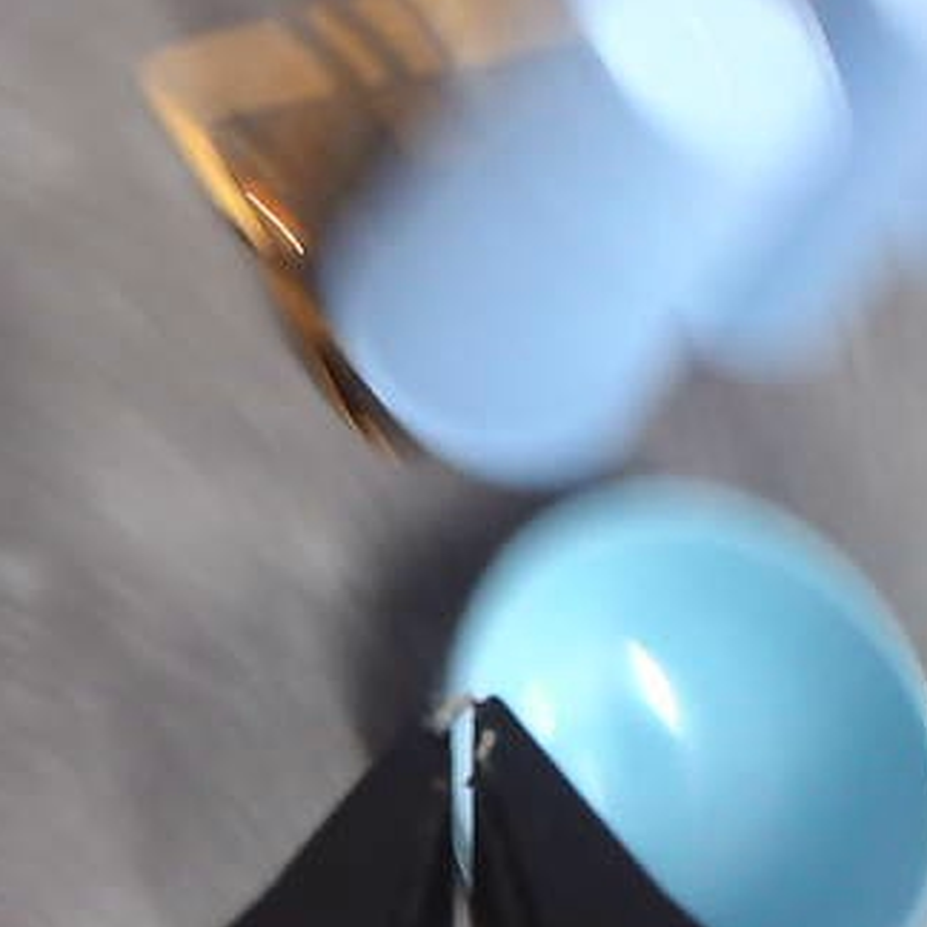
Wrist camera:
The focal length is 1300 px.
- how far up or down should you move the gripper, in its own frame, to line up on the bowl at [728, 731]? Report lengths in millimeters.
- Down: 120 mm
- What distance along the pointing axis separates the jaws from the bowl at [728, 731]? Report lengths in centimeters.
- 18.3 cm
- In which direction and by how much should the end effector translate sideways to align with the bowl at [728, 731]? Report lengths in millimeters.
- Right: 68 mm
